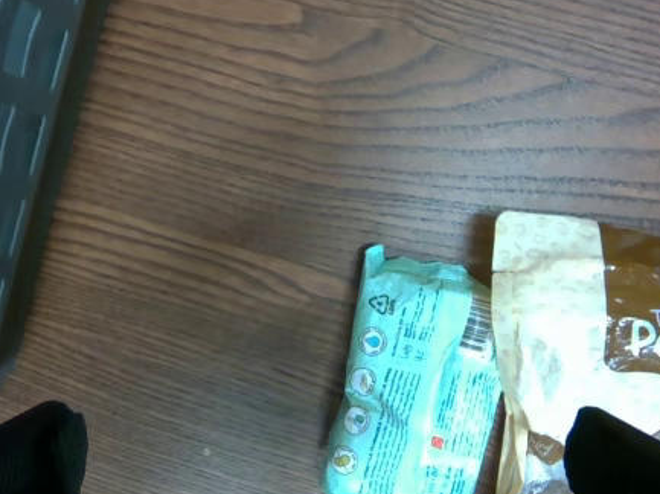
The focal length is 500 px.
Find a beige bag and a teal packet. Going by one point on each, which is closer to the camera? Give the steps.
Beige bag: at (650, 323), depth ≈ 19.8 cm
Teal packet: at (413, 424), depth ≈ 22.6 cm
Comparison: 19.8 < 22.6
Answer: beige bag
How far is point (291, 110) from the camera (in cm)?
24.6
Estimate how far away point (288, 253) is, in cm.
25.2
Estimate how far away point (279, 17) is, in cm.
24.3
